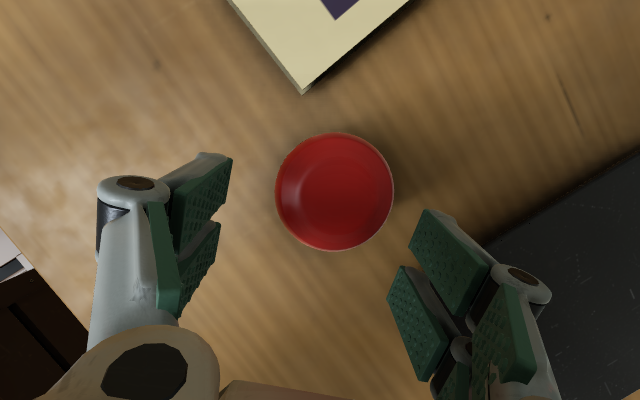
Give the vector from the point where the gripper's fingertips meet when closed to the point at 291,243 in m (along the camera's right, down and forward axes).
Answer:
(-0.019, 0.011, 0.085)

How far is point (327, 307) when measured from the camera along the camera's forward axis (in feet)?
0.728

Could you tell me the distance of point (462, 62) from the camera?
203mm

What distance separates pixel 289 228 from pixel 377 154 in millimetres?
57

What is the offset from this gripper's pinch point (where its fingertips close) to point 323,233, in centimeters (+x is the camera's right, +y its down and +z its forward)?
(0.3, -0.3, 2.2)

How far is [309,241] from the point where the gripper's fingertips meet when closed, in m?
0.025

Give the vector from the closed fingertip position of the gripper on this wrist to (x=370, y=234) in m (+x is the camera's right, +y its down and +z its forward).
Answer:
(0.027, -0.002, 0.027)

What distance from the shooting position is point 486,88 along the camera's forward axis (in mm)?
206

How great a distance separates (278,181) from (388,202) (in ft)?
0.183

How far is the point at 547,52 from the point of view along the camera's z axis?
206mm

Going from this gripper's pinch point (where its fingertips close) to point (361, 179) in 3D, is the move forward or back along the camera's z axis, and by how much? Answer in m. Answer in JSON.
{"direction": "forward", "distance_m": 0.019}

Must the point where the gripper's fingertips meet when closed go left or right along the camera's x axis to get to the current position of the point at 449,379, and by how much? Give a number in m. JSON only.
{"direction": "right", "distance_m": 0.040}

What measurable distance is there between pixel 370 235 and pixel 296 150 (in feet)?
0.186

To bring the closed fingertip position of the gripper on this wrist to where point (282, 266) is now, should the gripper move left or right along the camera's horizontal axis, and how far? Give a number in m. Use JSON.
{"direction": "left", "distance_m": 0.025}

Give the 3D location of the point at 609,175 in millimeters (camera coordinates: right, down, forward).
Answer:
(194, -16, 204)

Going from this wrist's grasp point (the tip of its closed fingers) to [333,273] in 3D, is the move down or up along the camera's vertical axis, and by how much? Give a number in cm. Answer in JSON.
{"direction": "down", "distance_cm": 3.3}

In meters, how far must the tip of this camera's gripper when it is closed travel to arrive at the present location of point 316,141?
0.051

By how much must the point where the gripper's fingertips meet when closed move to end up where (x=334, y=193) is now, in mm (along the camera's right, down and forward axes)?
(8, -23, 19)

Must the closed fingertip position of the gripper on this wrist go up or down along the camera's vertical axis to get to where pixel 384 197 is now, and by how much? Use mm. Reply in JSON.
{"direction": "up", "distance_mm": 21}

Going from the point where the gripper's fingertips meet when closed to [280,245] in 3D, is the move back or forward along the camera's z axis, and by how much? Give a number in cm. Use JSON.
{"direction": "forward", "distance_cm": 8.4}
